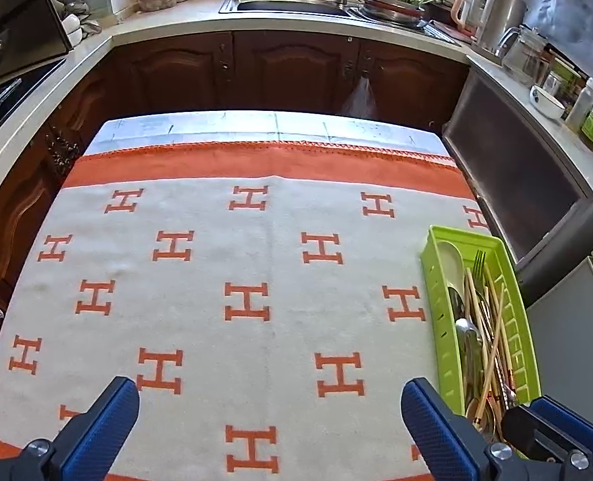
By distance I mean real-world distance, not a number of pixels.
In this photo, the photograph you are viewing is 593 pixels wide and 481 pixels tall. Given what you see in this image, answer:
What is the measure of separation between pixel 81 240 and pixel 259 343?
269 mm

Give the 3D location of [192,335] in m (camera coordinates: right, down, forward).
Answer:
(-0.102, 0.092, 0.296)

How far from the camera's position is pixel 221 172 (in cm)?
44.7

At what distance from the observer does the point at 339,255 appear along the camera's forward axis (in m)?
0.38

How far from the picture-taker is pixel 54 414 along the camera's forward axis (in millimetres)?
220

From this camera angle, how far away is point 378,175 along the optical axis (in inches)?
18.89

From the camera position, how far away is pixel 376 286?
355 mm

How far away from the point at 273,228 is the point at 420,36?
0.90 meters

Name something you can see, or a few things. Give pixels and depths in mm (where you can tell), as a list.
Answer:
- grey cabinet (526, 182): 677 mm
- sink (289, 6)
- lime green utensil tray (432, 271): 347 mm
- white cloth (247, 261): 358 mm

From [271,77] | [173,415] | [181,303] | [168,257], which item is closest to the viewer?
[173,415]

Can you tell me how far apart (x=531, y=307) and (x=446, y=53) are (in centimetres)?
78.2

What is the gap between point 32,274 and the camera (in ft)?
1.03

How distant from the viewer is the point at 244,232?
38.3 centimetres

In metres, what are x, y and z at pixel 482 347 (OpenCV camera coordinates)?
(0.206, 0.107, 0.297)

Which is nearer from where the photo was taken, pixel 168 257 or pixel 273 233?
pixel 168 257

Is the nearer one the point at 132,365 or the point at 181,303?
the point at 132,365

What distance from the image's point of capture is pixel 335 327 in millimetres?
319

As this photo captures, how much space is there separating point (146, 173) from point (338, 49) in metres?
0.71
